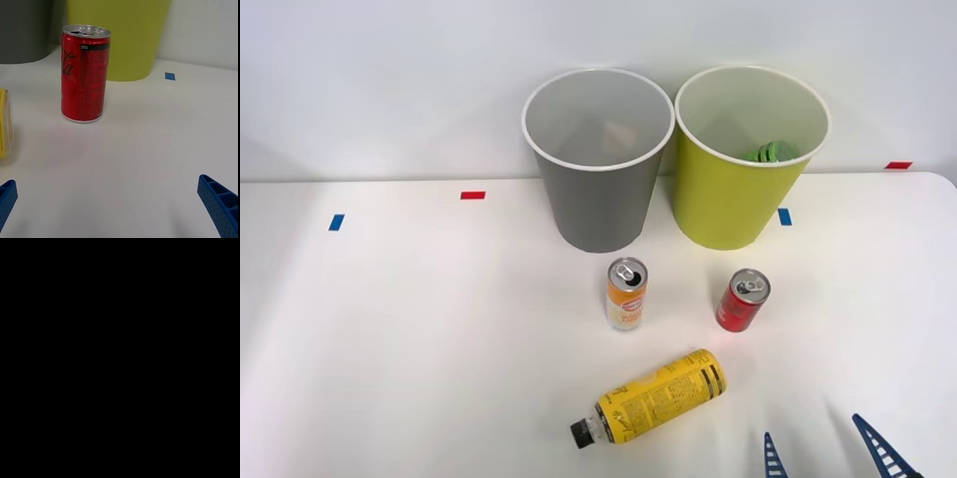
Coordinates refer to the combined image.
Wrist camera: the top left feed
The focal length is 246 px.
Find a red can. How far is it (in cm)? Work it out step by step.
Location: (85, 74)
Opposite edges: (82, 122), (86, 26)
Size in the image = √((86 − 82)² + (122 − 26)²) = 96 px
Physical size ≈ 11.1 cm
Distance from the camera = focal length × physical size / size in the image = 246 × 11.1 / 96 = 28.4 cm
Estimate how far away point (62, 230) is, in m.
0.173
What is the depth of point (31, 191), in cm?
20.0
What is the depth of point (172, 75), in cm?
48.0
